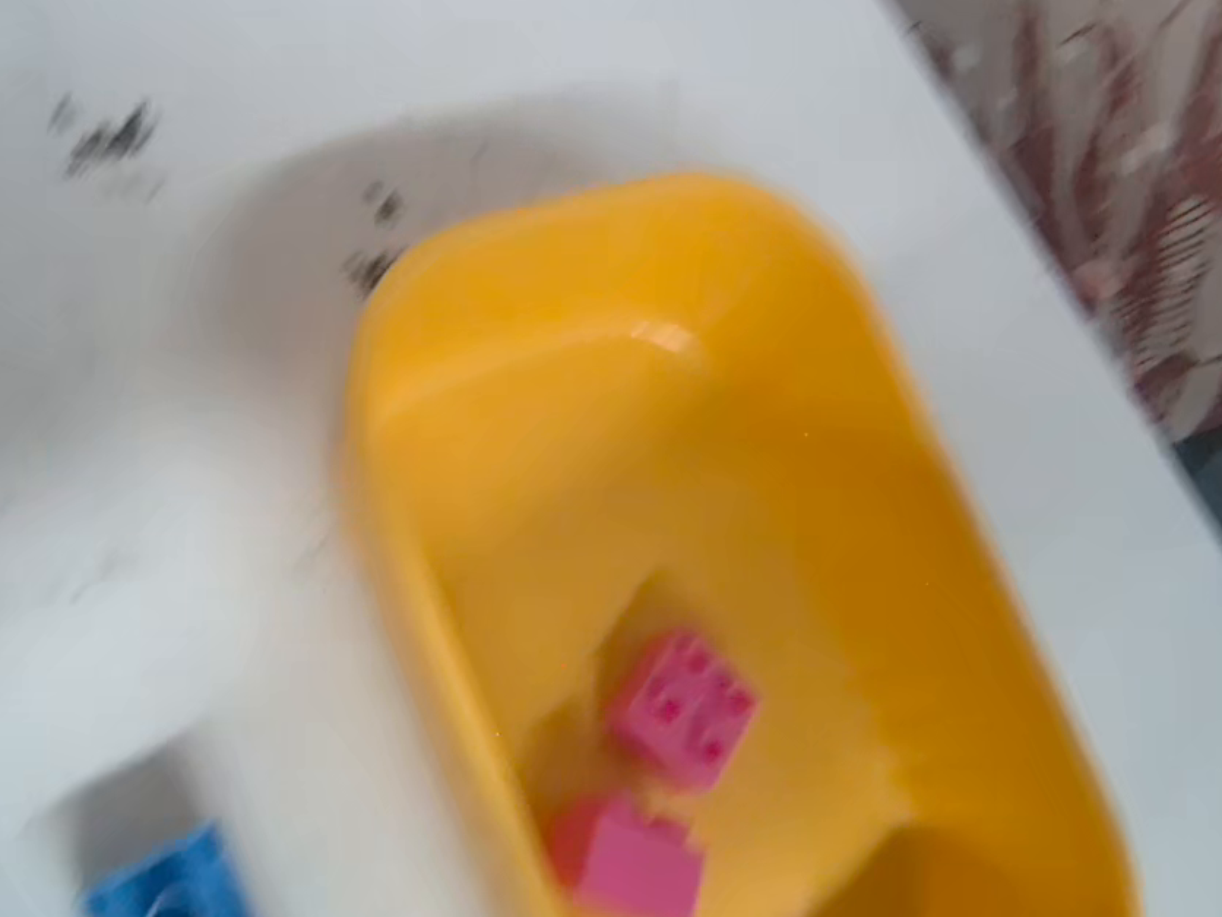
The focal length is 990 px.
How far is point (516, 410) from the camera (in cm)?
30.1
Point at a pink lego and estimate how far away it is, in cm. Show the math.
Location: (676, 715)
Opposite edges: (634, 670), (736, 749)
Span in pixels = √((736 − 634)² + (749 − 670)²) = 129 px
True span ≈ 3.5 cm
Depth = focal length × true span ÷ span in pixels = 990 × 3.5 ÷ 129 = 26.9 cm
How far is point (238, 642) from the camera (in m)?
0.26
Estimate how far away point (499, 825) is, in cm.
20.2
